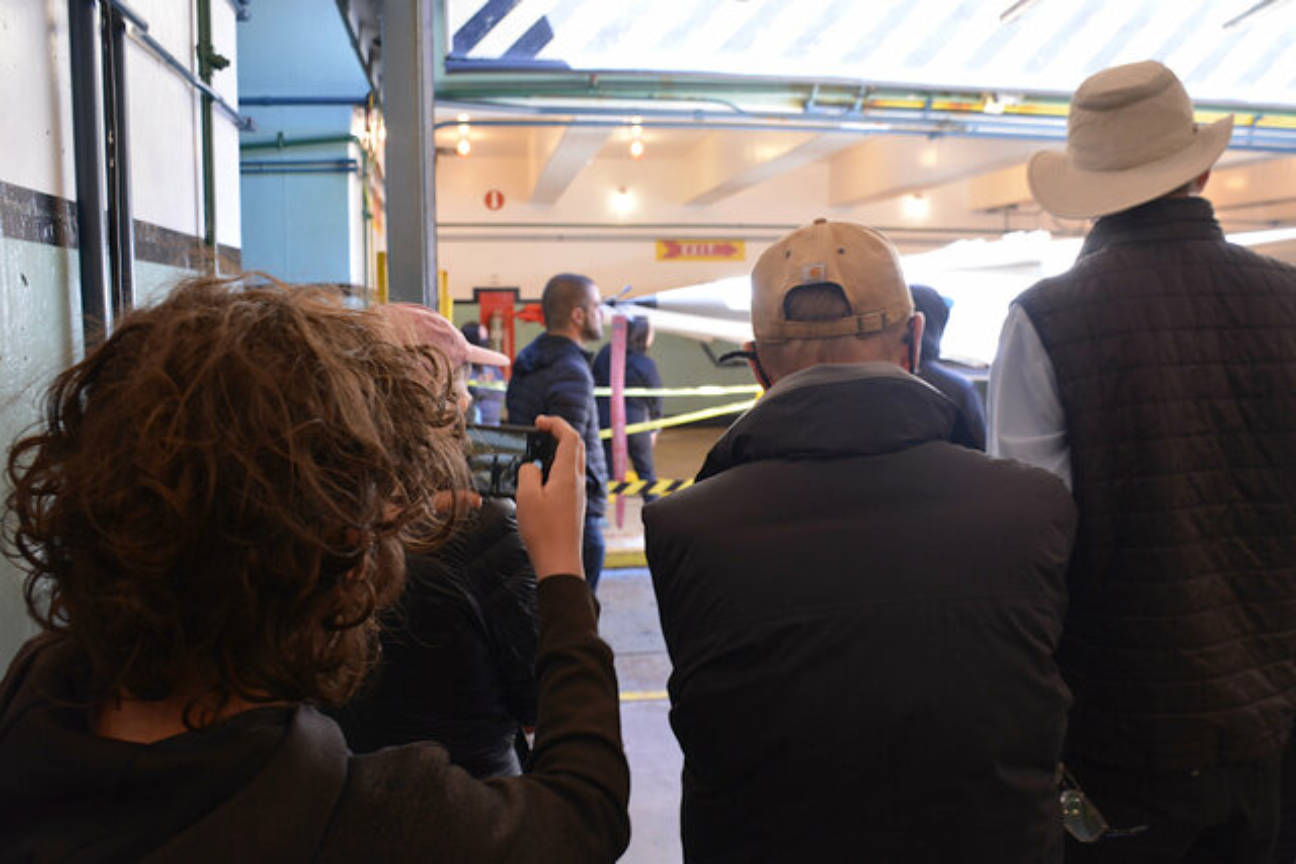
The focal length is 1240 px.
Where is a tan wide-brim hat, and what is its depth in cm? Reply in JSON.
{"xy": [1126, 144], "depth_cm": 175.1}
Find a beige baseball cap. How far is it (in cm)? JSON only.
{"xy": [833, 268], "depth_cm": 161.0}
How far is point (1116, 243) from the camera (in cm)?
171.0
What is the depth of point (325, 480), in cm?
120.3
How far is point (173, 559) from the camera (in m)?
1.18
